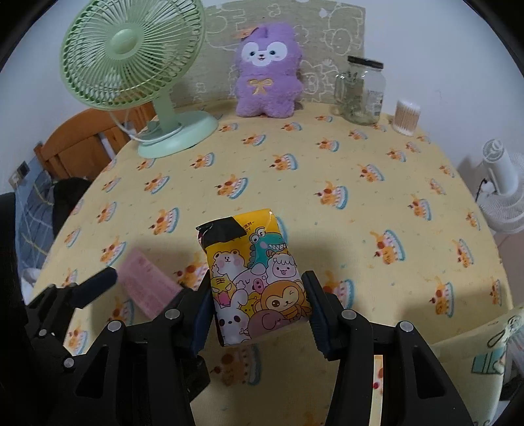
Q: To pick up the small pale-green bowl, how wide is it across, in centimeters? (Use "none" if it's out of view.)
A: none
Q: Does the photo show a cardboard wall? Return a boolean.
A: false
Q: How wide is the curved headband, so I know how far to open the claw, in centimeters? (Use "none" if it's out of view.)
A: none
